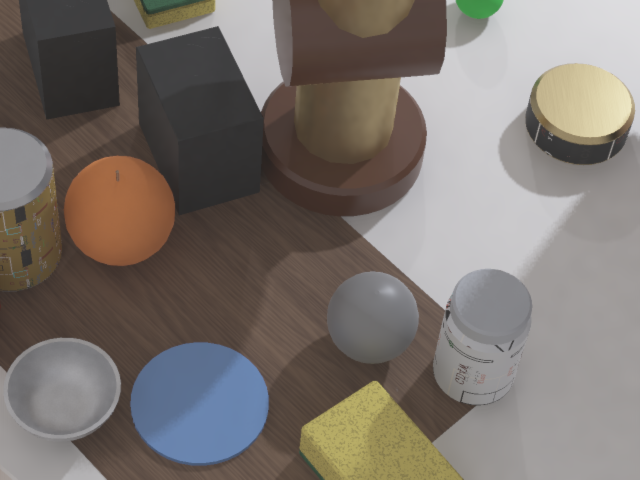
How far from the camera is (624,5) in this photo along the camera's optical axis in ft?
4.74

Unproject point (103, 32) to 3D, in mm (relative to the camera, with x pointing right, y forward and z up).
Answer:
(-166, 1269, 159)

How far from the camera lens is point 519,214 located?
4.287 ft

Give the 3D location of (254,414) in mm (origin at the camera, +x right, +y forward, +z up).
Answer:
(-47, 1184, -125)

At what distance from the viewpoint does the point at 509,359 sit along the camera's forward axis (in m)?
1.15

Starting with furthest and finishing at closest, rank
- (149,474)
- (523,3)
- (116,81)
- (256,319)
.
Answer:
(523,3)
(116,81)
(256,319)
(149,474)

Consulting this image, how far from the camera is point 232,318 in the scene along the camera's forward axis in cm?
123.4

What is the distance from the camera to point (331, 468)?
44.53 inches

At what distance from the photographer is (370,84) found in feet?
3.96

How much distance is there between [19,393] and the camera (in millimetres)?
1172

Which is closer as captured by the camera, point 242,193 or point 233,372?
point 233,372

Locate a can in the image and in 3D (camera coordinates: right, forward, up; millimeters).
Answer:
(579, 114), at (207, 1324, 100)

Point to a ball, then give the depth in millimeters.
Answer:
(372,317), 1169 millimeters

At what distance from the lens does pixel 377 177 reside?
4.181 ft

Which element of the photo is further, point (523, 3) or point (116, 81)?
point (523, 3)

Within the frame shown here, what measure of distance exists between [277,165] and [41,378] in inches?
9.71

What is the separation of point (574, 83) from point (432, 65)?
204 mm

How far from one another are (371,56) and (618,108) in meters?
0.26

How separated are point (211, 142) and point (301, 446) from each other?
23.6cm
